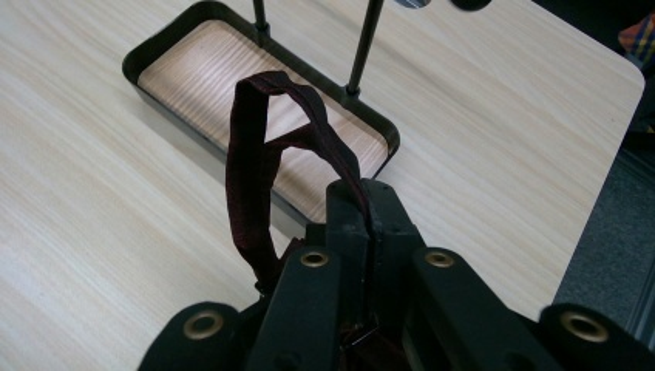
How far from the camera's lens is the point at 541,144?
0.293 meters

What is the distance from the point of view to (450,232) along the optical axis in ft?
0.847

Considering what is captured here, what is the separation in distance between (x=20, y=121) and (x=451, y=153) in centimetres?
33.7

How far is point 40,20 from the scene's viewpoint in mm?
280

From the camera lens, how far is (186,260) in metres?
0.231

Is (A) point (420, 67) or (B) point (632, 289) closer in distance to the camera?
(A) point (420, 67)

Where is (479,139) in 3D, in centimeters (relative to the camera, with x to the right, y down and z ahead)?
(13.1, -3.9, 28.8)

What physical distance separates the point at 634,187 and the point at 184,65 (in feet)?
4.092

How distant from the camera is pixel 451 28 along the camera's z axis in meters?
0.326

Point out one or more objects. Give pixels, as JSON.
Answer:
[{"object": "dark maroon strap", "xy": [247, 178]}]

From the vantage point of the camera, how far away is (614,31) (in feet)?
3.852

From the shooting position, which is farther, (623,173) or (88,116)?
(623,173)

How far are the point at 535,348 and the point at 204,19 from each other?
1.036 ft

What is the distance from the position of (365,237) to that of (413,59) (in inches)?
10.73

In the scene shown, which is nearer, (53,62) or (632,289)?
(53,62)

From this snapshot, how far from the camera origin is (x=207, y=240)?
237 mm

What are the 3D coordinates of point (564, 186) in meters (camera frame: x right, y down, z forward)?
(0.201, 0.001, 0.282)

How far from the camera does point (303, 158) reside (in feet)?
0.841
